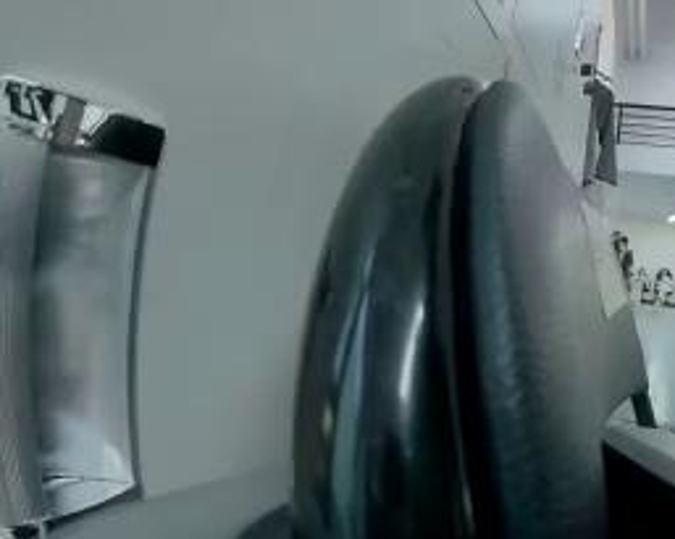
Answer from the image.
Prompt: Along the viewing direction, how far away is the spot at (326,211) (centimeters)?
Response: Around 15.4 cm.

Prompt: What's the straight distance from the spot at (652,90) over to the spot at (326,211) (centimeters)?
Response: Around 748.5 cm.

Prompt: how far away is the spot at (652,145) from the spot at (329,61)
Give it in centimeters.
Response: Around 722.1 cm.

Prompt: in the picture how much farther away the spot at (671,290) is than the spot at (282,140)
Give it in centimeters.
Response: Around 469.3 cm.

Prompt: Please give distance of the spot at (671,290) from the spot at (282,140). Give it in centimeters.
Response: Around 704.1 cm.

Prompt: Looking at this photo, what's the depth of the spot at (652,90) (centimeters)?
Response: Around 478.2 cm.

